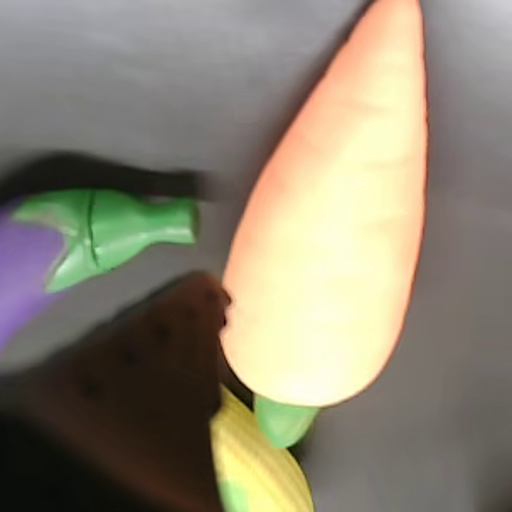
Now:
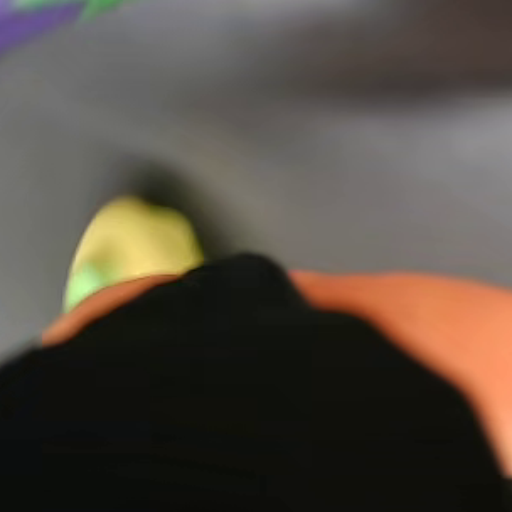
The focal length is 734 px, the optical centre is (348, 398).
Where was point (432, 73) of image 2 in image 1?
hidden
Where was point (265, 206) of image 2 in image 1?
hidden
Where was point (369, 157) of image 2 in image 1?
hidden
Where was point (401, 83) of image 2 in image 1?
hidden
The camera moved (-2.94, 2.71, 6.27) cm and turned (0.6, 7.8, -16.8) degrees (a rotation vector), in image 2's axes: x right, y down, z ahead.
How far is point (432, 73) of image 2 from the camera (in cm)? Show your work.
Same point in image 1: hidden, so can't triangulate
Depth ≈ 13.3 cm
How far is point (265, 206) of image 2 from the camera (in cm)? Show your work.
Same point in image 1: hidden, so can't triangulate
Depth ≈ 17.1 cm
